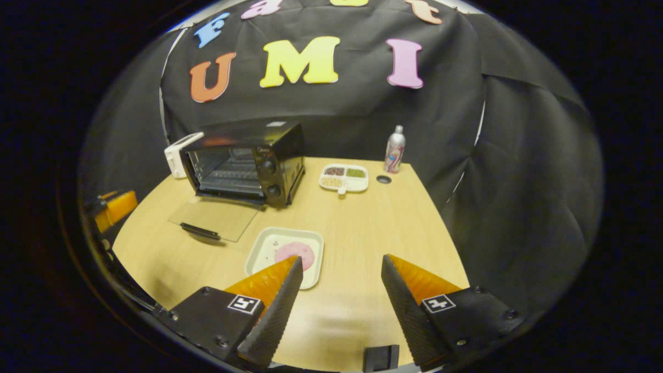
Any divided dish in view? Write 1 for yes and 0 for no. 1
is pixel (x=377, y=266) behind pixel (x=382, y=199) depth-wise
Write 1 for yes and 0 for no. 0
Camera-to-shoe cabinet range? no shoe cabinet in this image
camera to the pale square tray located at (x=264, y=246) distance pls 13.6 in
How far into the scene is pixel (x=230, y=267), counting from the camera? 11.3 in
